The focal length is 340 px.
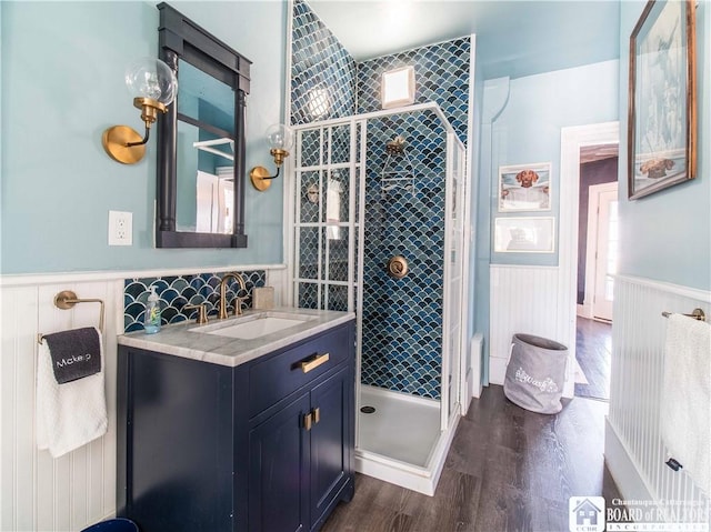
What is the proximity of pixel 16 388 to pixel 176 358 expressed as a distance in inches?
16.9

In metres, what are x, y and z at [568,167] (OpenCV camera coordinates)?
(1.84, -0.86, 2.91)

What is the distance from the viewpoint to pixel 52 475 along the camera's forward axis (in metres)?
1.04

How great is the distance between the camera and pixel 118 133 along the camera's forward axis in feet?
3.81

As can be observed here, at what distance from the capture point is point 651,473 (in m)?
1.38

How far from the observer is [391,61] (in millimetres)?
2764

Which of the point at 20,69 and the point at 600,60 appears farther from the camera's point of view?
the point at 600,60

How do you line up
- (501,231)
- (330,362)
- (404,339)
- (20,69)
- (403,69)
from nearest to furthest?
1. (20,69)
2. (330,362)
3. (403,69)
4. (404,339)
5. (501,231)

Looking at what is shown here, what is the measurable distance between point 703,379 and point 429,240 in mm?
1746

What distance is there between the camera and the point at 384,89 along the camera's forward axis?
2.19m

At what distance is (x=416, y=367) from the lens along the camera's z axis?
2.64m

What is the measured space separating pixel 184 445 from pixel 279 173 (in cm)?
142

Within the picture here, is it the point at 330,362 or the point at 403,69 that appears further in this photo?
the point at 403,69

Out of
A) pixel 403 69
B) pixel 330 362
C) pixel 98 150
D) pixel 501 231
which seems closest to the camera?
pixel 98 150

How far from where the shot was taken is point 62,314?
1045 millimetres

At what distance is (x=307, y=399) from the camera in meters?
1.26

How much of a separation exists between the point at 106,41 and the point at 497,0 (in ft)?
7.14

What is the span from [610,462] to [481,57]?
9.64 feet

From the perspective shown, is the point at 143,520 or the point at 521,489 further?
the point at 521,489

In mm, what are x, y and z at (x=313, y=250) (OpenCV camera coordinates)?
(-250, -93, 2014)

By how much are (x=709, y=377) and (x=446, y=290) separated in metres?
1.21

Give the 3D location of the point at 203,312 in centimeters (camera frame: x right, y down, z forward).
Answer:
(-64, 20, 142)

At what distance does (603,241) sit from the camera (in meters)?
5.49
